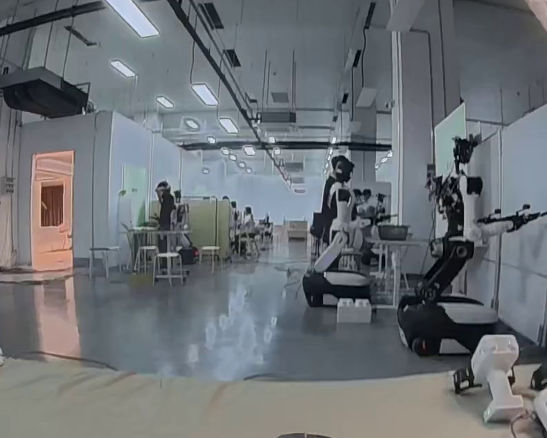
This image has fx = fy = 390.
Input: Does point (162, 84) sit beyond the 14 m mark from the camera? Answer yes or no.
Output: no
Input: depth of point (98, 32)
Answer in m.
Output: 6.13 m
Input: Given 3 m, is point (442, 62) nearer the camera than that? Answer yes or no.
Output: no
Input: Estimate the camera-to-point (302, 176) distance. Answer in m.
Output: 7.00 m
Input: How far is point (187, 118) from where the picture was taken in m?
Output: 7.61 m
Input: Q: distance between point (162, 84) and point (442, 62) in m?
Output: 5.17 m
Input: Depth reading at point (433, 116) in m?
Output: 5.60 m
